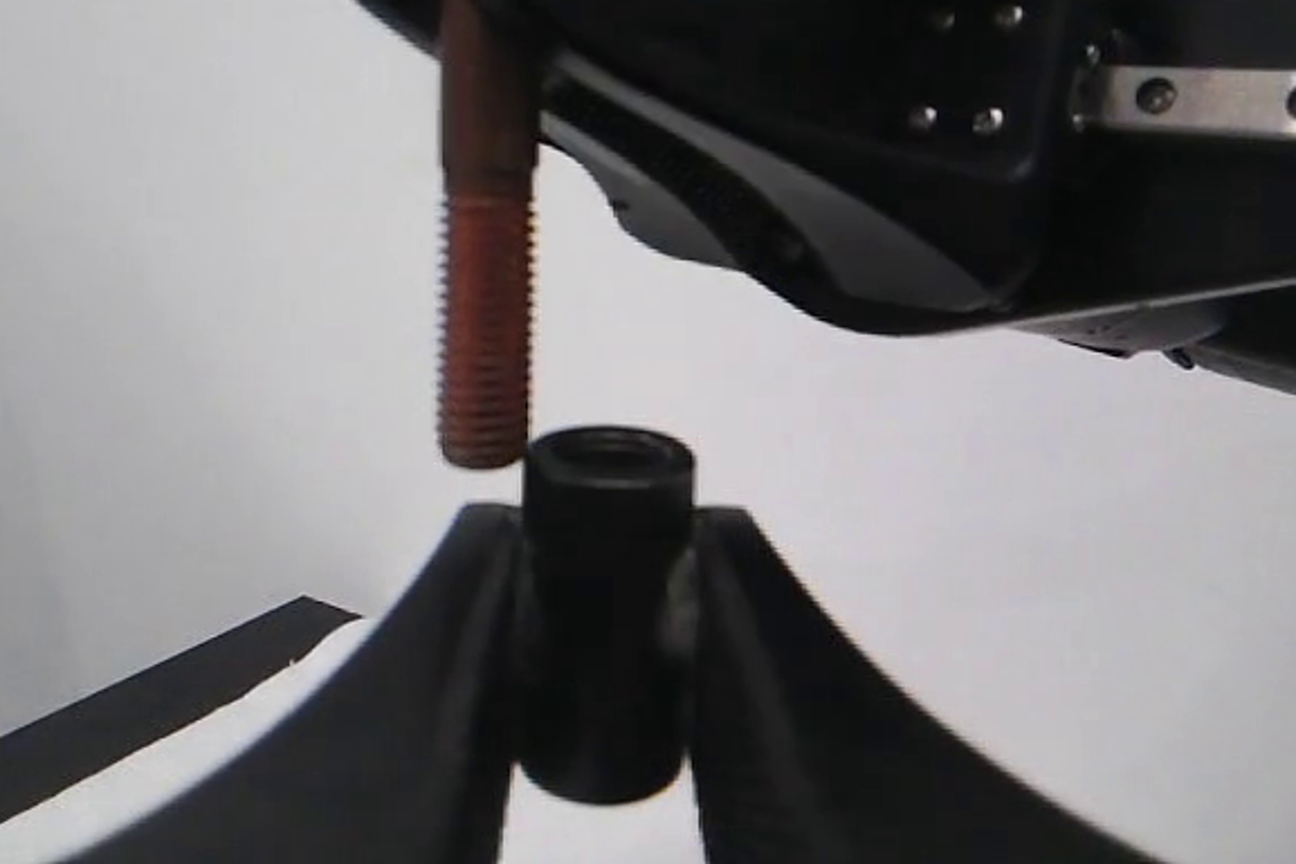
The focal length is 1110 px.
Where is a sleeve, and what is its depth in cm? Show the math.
Position in the image: (609, 562)
Endpoints: (608, 427), (608, 804)
Span in the image = 804 − 427 = 377 px
Real span ≈ 3.5 cm
Depth = focal length × real span ÷ span in the image = 1110 × 3.5 ÷ 377 = 10.3 cm
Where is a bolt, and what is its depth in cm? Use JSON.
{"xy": [484, 301], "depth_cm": 8.9}
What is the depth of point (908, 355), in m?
0.667
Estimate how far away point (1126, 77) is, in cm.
12.7
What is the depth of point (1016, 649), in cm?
67.3
